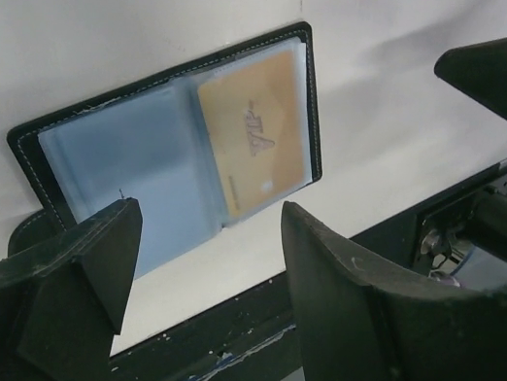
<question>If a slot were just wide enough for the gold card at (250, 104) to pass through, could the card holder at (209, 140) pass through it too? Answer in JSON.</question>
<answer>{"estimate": "no"}</answer>
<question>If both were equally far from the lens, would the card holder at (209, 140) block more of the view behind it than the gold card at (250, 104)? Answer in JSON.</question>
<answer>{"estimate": "yes"}</answer>
